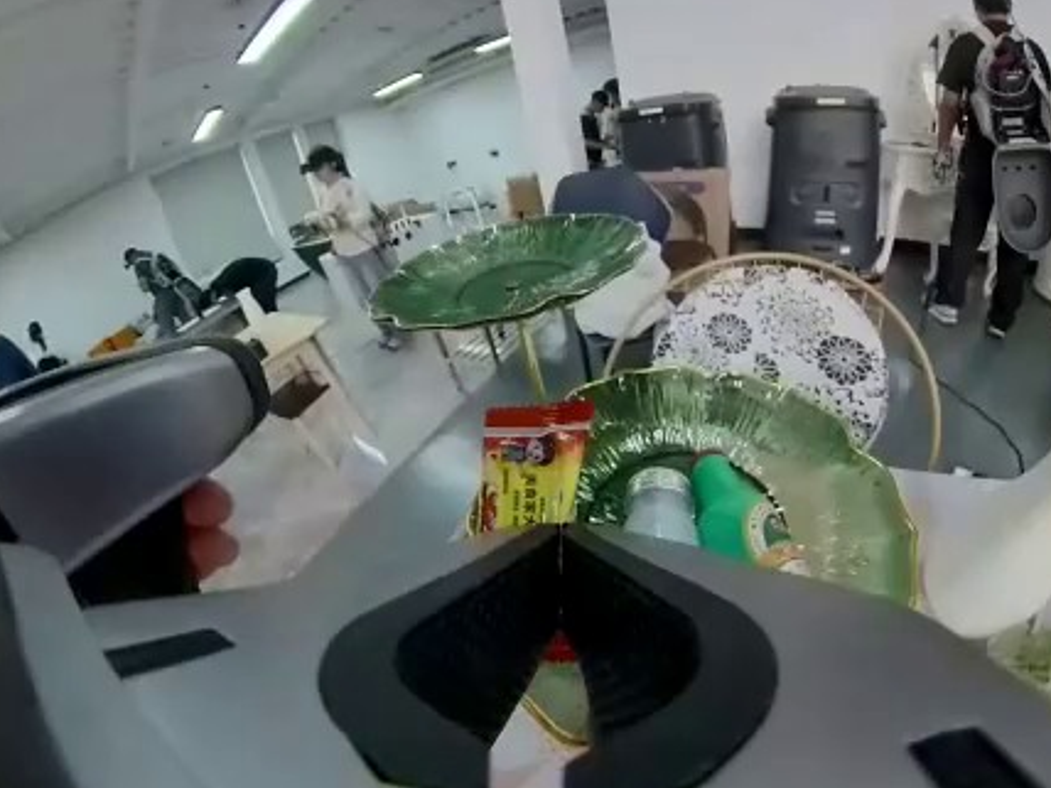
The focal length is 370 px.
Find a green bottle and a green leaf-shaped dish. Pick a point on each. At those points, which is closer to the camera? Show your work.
Green bottle: pixel (740, 524), depth: about 13.1 cm
Green leaf-shaped dish: pixel (511, 271), depth: about 24.0 cm
Compare the depths: 13.1 < 24.0
Answer: green bottle
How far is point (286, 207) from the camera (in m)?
4.728
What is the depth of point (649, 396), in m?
0.229
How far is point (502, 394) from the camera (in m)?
1.695
